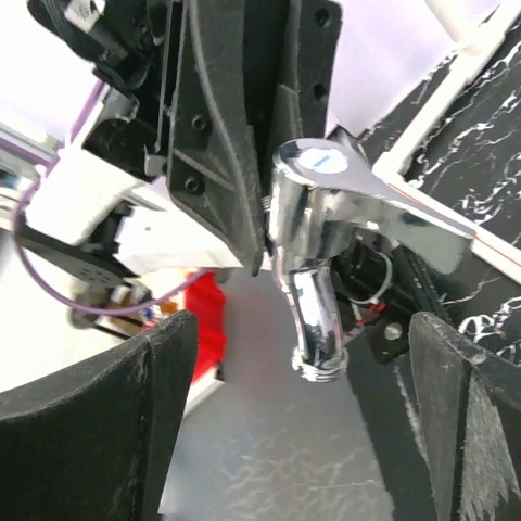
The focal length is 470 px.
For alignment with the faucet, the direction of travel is right.
